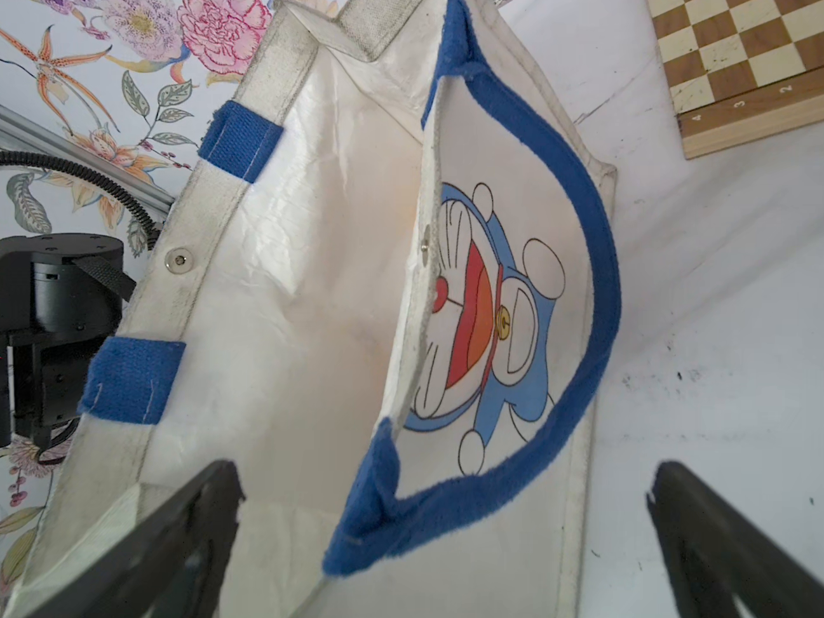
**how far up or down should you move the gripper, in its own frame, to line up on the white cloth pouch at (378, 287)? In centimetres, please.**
Move 9.4 cm down.

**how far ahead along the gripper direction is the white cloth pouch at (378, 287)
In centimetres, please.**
Something like 23.4 cm.

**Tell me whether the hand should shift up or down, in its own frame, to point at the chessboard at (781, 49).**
Move the gripper up.

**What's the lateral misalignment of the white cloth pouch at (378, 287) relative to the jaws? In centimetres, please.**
5.5 cm left or so.

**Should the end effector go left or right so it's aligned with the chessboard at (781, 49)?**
Right, no doubt.

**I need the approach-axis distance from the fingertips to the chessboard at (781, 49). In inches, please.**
About 10.0 in along the axis.

